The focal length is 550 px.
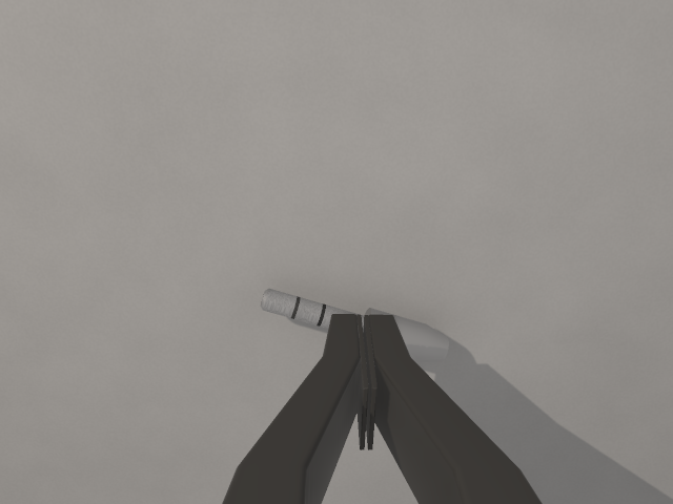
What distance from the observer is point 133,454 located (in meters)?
0.181

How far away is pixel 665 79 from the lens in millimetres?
138

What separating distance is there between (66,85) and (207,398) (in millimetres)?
98

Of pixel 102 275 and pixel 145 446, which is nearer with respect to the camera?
pixel 102 275

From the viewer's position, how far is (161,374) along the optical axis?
17.0 centimetres

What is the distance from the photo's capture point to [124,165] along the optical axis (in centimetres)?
14.5

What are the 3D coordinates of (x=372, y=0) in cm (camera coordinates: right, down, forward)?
(0.9, -6.0, 13.0)

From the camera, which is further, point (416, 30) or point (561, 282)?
point (561, 282)

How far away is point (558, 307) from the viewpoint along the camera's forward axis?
0.162 metres

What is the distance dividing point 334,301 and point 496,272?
0.155ft

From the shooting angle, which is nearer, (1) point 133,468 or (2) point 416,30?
(2) point 416,30

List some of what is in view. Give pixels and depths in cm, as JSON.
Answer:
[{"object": "plug", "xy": [319, 314], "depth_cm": 15.2}]

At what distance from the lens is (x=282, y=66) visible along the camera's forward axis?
5.35 inches

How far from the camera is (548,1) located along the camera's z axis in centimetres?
13.1

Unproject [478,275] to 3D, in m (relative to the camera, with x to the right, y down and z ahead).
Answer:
(0.041, 0.007, 0.158)

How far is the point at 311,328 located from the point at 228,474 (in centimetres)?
6.3

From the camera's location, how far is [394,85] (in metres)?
0.138
